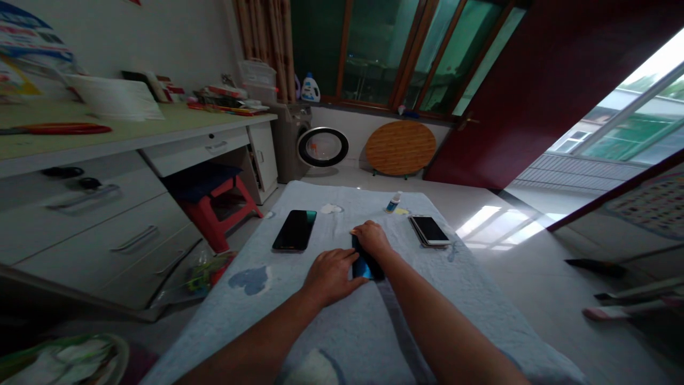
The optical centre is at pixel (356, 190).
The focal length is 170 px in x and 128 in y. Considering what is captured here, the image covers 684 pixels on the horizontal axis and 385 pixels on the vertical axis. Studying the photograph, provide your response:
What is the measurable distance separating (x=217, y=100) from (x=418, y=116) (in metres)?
1.922

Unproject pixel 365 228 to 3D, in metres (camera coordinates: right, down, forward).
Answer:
(0.023, 0.126, 0.412)

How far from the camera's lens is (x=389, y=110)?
186.8 centimetres

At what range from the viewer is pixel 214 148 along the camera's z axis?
0.673m

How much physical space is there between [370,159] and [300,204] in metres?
1.550

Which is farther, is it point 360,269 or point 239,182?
point 239,182

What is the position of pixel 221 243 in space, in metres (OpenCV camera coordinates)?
(-0.706, 0.371, 0.866)

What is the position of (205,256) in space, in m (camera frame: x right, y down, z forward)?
(-0.644, 0.376, 0.706)

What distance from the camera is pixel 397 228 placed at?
525 millimetres

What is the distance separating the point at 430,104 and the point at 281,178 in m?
2.054

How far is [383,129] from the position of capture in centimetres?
180.1

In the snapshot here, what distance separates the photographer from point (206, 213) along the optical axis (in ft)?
2.484

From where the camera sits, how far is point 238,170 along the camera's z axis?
0.870 metres

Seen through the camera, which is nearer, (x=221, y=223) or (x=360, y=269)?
(x=360, y=269)

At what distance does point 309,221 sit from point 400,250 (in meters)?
0.267

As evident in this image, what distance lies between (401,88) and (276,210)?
198.6cm

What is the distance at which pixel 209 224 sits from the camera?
0.783 m

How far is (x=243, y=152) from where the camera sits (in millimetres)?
937

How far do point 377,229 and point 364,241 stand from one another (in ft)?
0.159

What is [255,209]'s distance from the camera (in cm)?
109.5
